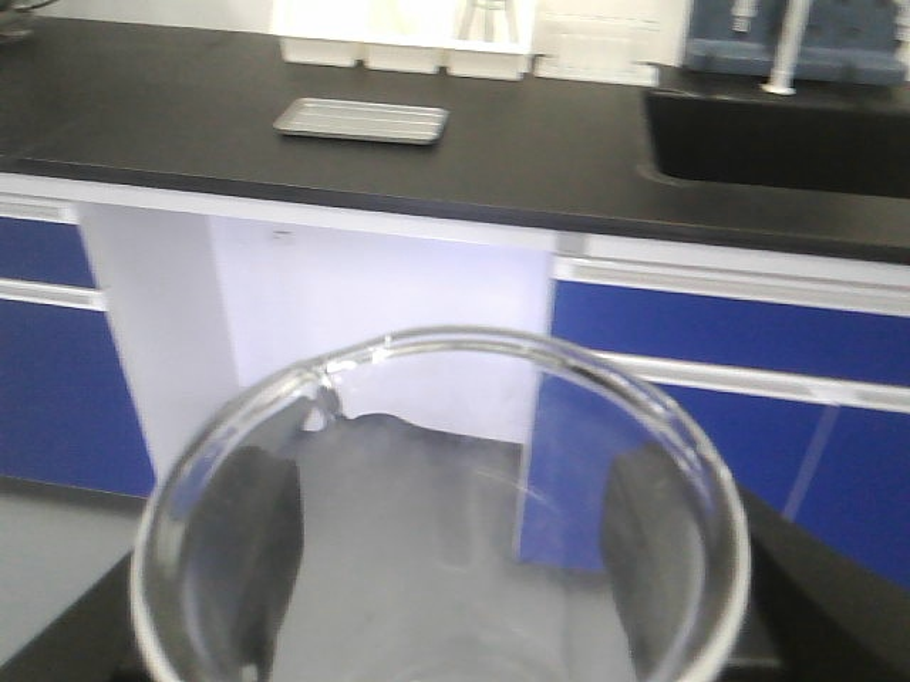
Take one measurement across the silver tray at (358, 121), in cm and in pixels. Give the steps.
True span ≈ 25.0 cm
Endpoints: (281, 115), (444, 128)
Apparent span = √((444 − 281)² + (128 − 115)²) = 164 px
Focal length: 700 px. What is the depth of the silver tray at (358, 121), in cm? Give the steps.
Distance = focal length × true span / apparent span = 700 × 25.0 / 164 = 106.7 cm
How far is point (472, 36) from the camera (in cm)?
137.4
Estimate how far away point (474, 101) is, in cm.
118.5
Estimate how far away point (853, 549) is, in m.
1.07
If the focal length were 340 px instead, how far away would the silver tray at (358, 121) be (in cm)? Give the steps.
Distance = focal length × true span / apparent span = 340 × 25.0 / 164 = 51.8 cm
